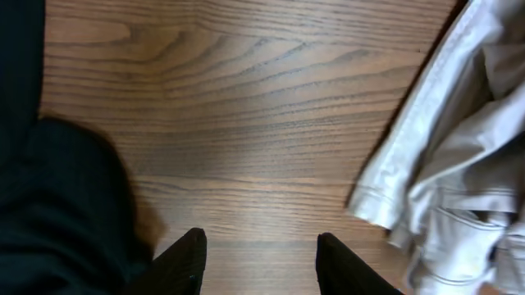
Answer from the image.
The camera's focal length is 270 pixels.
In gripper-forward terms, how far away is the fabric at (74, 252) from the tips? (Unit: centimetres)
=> Estimated 9.1 cm.
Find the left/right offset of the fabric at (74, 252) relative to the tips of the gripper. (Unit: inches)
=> Roughly 6.3 in left for the fabric at (74, 252).
